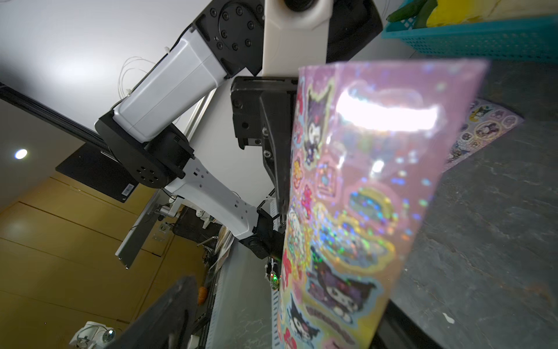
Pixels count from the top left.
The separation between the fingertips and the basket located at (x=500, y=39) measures 41.3 centimeters.
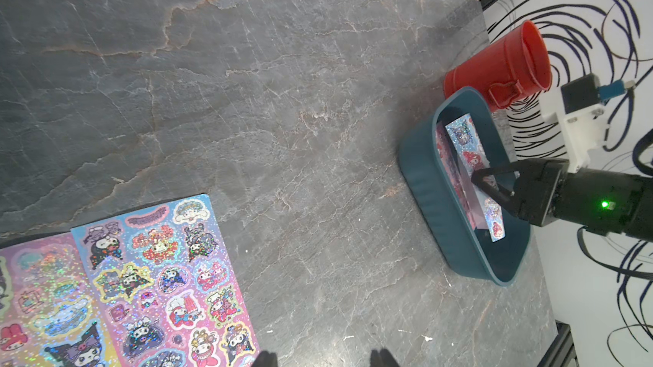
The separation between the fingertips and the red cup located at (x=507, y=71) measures 44.3 centimeters.
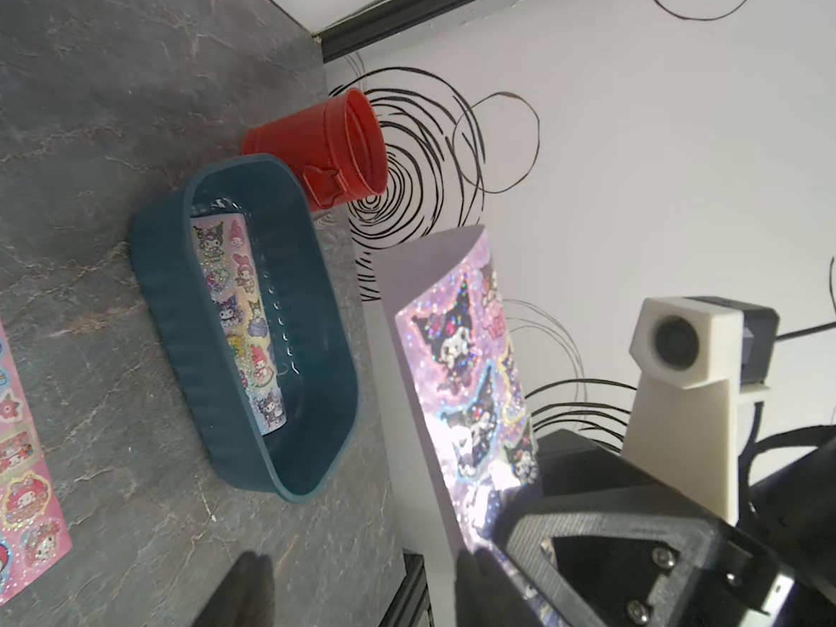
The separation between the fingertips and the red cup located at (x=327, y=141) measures 37.4 centimeters.
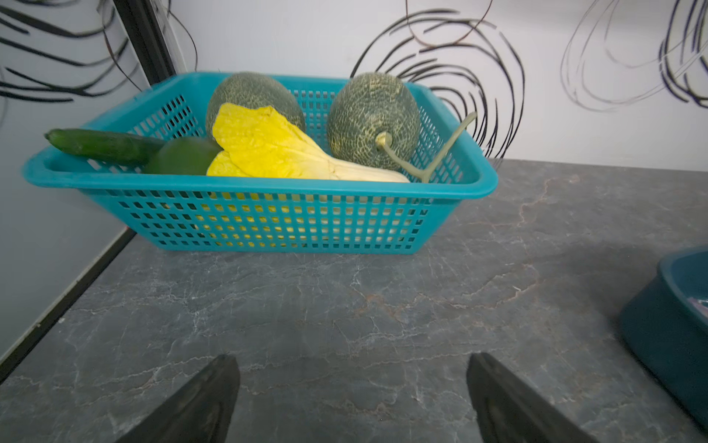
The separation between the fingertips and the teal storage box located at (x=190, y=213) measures 18.2 centimeters.
